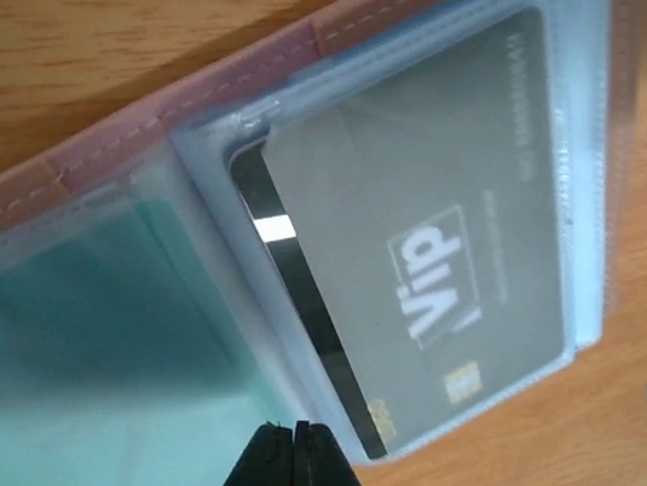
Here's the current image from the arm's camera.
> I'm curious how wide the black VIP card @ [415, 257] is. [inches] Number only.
2.1
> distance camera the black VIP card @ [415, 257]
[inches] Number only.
4.0
